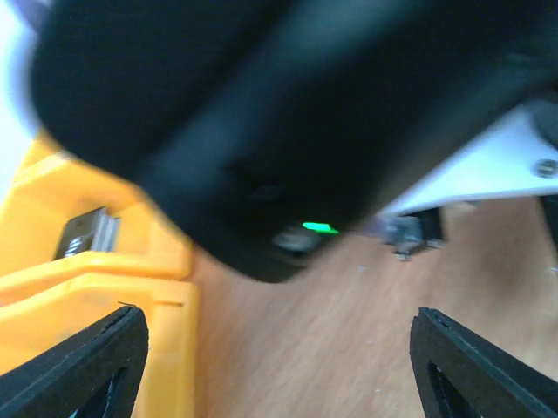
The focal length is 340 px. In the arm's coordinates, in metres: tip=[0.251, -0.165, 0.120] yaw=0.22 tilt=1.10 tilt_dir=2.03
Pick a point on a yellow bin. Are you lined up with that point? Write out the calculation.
Yellow bin: at (37, 322)
Going straight down, the gripper lands at: (369, 380)
Gap right in the picture ≈ -0.209 m
Gap up in the picture ≈ 0.037 m
Picture right, in the arm's axes = (cos(yaw), sin(yaw)) = (cos(0.22), sin(0.22)) = (0.976, 0.218)
Picture up, in the arm's axes = (-sin(yaw), cos(yaw)) = (-0.218, 0.976)
Move = gap right × picture right + gap up × picture up = -0.209 × (0.976, 0.218) + 0.037 × (-0.218, 0.976) = (-0.212, -0.009) m
Goal = tip + move = (0.251, -0.165) + (-0.212, -0.009) = (0.039, -0.174) m
Length of the move = √((-0.212)² + (-0.009)²) = 0.212 m
Lined up (within 0.02 m)? 0.212 ≥ 0.02, so no
